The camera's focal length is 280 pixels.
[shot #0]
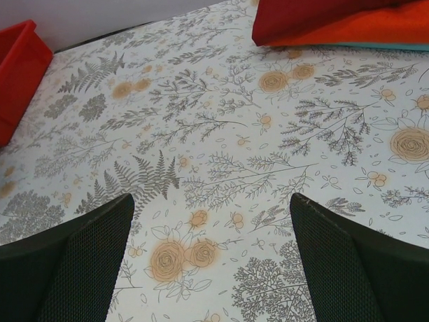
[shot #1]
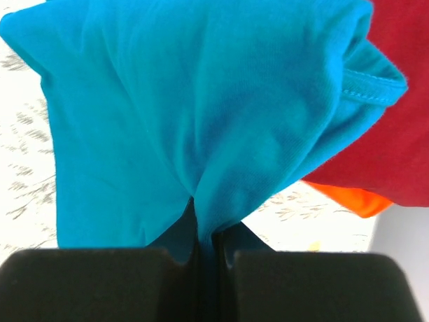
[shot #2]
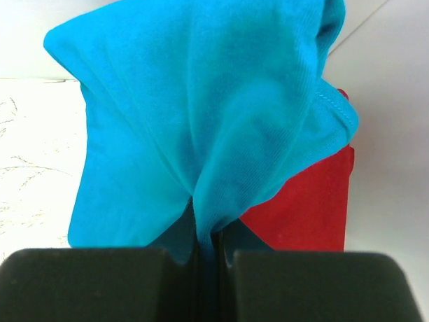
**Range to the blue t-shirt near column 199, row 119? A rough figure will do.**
About 11 cm

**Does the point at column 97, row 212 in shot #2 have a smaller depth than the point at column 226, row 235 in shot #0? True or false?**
True

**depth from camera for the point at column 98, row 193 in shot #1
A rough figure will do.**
About 20 cm

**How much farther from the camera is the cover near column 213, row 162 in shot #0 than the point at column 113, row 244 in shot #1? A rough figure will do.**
14 cm

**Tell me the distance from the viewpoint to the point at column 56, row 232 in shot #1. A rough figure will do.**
About 24 cm

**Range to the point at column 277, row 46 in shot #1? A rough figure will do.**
About 9 cm

